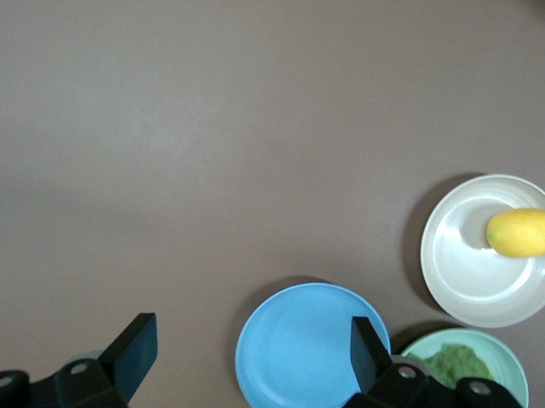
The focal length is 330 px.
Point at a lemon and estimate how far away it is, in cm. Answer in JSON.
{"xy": [515, 231], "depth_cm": 39.1}
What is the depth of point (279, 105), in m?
0.42
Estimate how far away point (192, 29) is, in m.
0.41
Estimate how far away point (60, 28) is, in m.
0.40
